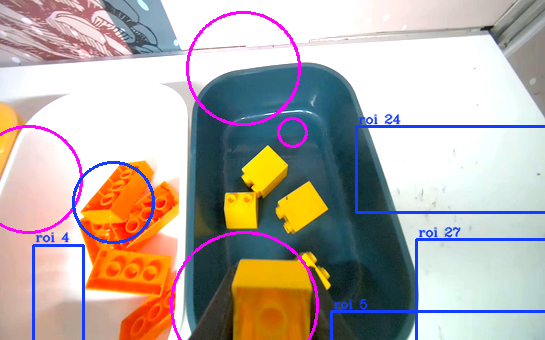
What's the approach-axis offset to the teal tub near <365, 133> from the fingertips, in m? 0.108 meters
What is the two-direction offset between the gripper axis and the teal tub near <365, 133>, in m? 0.088 meters to the right, 0.034 meters up
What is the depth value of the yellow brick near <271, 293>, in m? 0.075 meters
